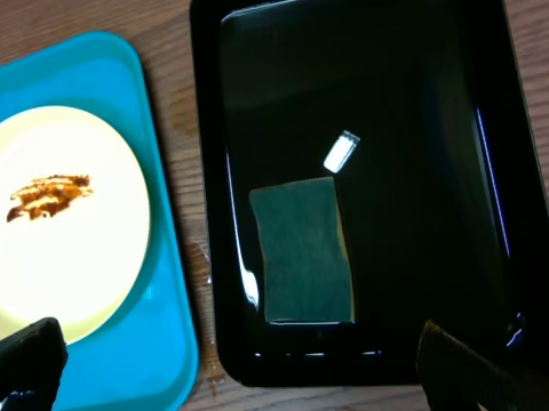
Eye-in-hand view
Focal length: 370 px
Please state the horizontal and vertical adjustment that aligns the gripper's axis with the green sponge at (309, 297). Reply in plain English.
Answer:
The in-plane displacement from the gripper axis to the green sponge at (309, 297) amounts to 4.6 centimetres to the right and 8.8 centimetres down.
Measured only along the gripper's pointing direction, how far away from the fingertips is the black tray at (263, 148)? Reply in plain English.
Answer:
Measured along the approach axis, the fingertips are short of the black tray at (263, 148) by 18.9 centimetres.
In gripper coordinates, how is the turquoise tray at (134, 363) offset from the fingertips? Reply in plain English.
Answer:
For the jaws to reach the turquoise tray at (134, 363), they need to travel 7.9 centimetres to the left, 15.1 centimetres down and 12.8 centimetres forward.
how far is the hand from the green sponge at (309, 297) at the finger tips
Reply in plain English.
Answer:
The straight-line distance between the gripper tips and the green sponge at (309, 297) is 16.2 centimetres.
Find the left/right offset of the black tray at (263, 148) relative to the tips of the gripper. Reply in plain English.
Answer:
The TCP must translate sideways to align with the black tray at (263, 148), by 1.6 centimetres to the right.
